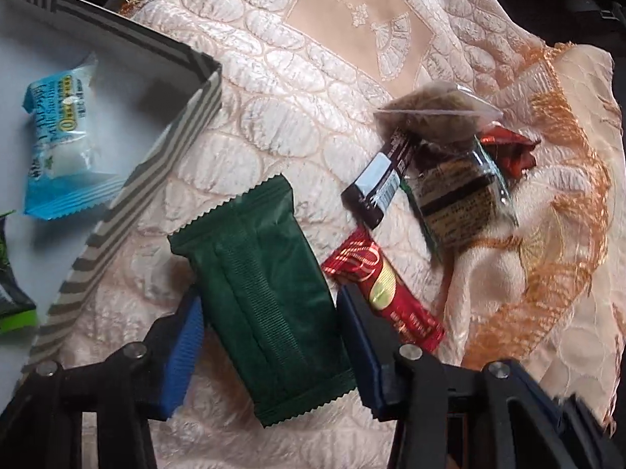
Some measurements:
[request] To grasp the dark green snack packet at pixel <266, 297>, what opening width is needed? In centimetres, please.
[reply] approximately 4.6 cm
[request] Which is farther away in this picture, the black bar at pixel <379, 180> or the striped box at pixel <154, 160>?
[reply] the black bar
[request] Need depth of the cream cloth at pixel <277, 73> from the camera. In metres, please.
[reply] approximately 0.172 m
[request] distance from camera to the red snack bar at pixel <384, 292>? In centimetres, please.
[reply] approximately 15.0 cm
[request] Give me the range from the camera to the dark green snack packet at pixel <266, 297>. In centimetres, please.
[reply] approximately 11.1 cm
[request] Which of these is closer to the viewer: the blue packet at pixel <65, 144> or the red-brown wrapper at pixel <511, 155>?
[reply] the blue packet
